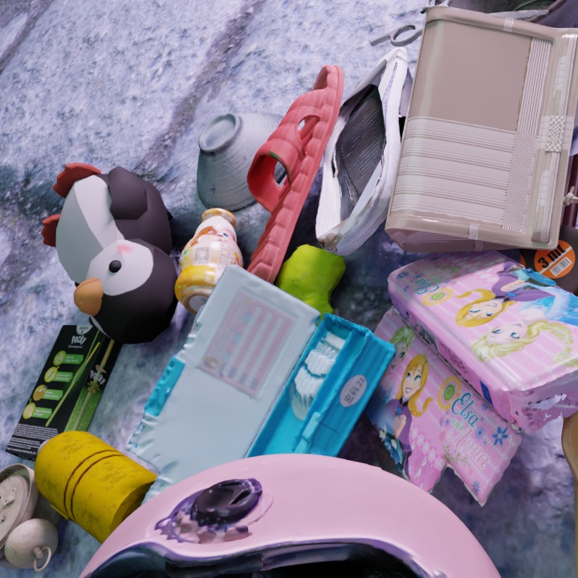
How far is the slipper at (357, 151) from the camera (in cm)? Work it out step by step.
Opposite edges: (390, 50), (348, 255)
Actual size parallel to the image plane ≈ 18.8 cm
Size in pixels = √((390 - 348)² + (255 - 50)²) = 209 px
Focal length ≈ 740 px
Distance = focal length × actual size / size in pixels = 740 × 18.8 / 209 = 66.6 cm
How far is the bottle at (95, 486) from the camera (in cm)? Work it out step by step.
Opposite edges: (40, 448), (133, 511)
Actual size parallel to the image plane ≈ 10.0 cm
Size in pixels = √((133 - 40)² + (511 - 448)²) = 112 px
Distance = focal length × actual size / size in pixels = 740 × 10.0 / 112 = 66.1 cm
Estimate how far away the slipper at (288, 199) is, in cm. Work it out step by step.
Opposite edges: (329, 65), (250, 272)
Actual size parallel to the image plane ≈ 21.4 cm
Size in pixels = √((329 - 250)² + (272 - 65)²) = 222 px
Distance = focal length × actual size / size in pixels = 740 × 21.4 / 222 = 71.3 cm
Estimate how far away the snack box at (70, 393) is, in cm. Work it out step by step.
Opposite edges: (93, 325), (31, 461)
Actual size parallel to the image plane ≈ 15.7 cm
Size in pixels = √((93 - 31)² + (461 - 325)²) = 149 px
Distance = focal length × actual size / size in pixels = 740 × 15.7 / 149 = 78.0 cm
